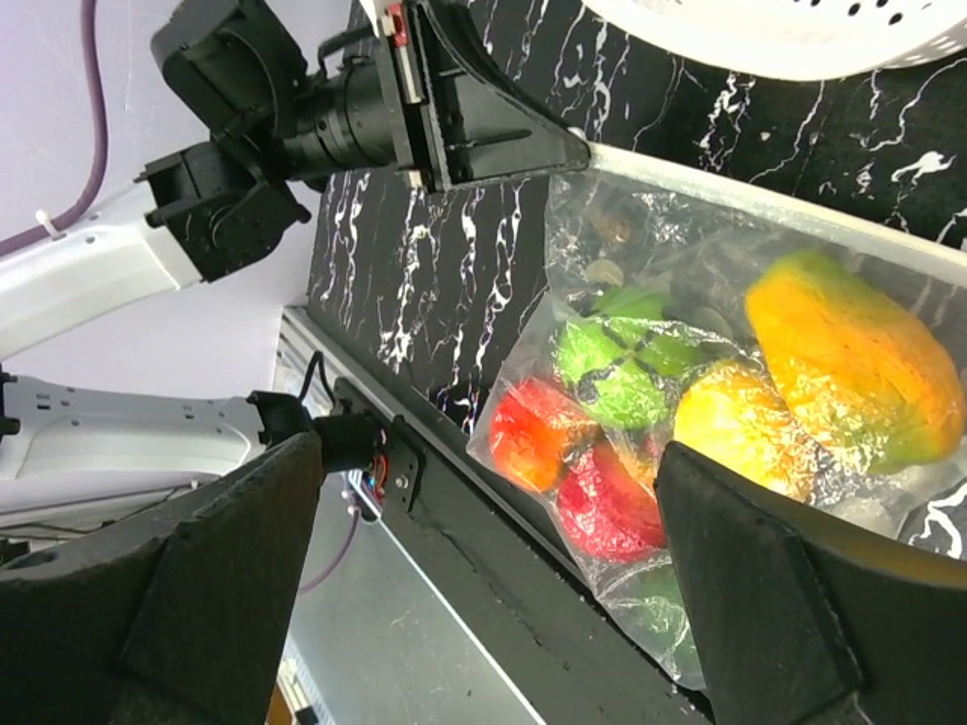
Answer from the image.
(1) How wide is the green fruit located at x=623, y=361 from the gripper's point of view, in cm?
Solution: 6.8 centimetres
(2) In this picture, how far from the camera is the green fruit located at x=623, y=361, in cm?
Solution: 31.8 centimetres
(3) What's the straight distance from the green fruit located at x=623, y=361 over to the white basket located at x=917, y=37, in cm?
Solution: 17.7 centimetres
